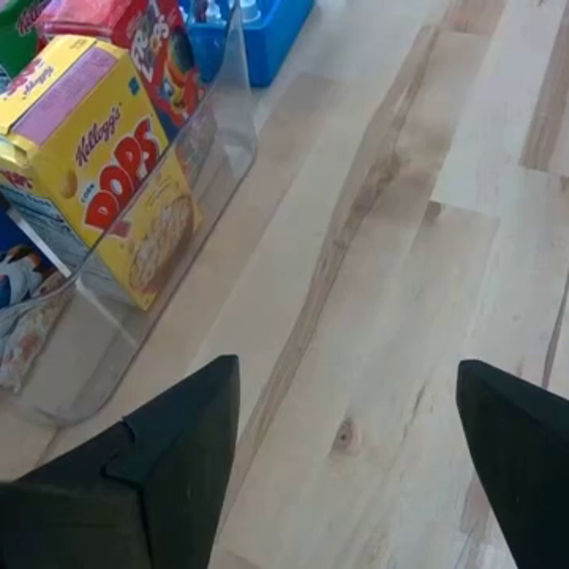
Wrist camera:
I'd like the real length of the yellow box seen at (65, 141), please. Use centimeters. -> 12.4 cm
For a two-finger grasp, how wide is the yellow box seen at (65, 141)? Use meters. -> 0.078 m
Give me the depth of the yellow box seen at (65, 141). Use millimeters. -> 207 mm
